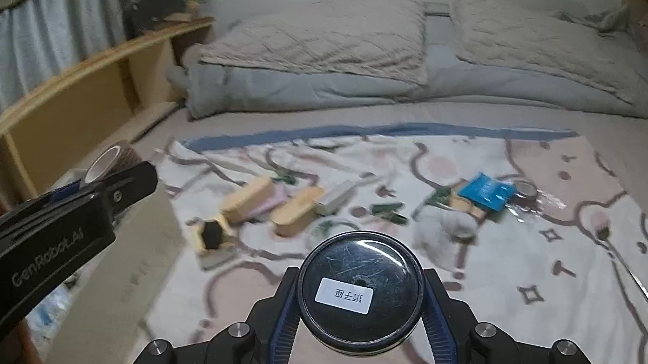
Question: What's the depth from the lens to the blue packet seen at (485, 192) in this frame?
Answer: Approximately 36.0 cm.

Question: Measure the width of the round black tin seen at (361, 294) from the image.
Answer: Approximately 4.5 cm.

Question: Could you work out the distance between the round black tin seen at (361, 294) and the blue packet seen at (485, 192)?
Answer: My estimate is 31.3 cm.

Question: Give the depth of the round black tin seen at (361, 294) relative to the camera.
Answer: Around 9.8 cm.

